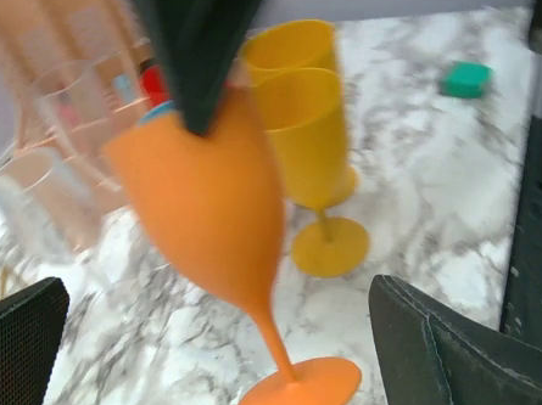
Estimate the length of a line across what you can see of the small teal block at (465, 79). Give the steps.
Actual span ≈ 4.6 cm
Opposite edges: (445, 76), (487, 83)
Span in pixels = √((487 − 445)² + (83 − 76)²) = 43 px
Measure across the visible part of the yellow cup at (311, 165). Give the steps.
Actual span ≈ 18.5 cm
Opposite edges: (294, 69), (331, 276)
Span in pixels = √((331 − 294)² + (276 − 69)²) = 210 px
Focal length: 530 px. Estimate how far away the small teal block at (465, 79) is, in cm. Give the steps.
Distance = focal length × actual span / span in pixels = 530 × 4.6 / 43 = 56.7 cm
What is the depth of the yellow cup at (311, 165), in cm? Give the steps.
Distance = focal length × actual span / span in pixels = 530 × 18.5 / 210 = 46.7 cm
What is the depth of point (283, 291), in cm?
48.1
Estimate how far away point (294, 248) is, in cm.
50.9
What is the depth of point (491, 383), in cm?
7.9
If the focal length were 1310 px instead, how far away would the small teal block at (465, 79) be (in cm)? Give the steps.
Distance = focal length × actual span / span in pixels = 1310 × 4.6 / 43 = 140.1 cm
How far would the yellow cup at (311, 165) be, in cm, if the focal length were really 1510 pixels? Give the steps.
Distance = focal length × actual span / span in pixels = 1510 × 18.5 / 210 = 133.0 cm
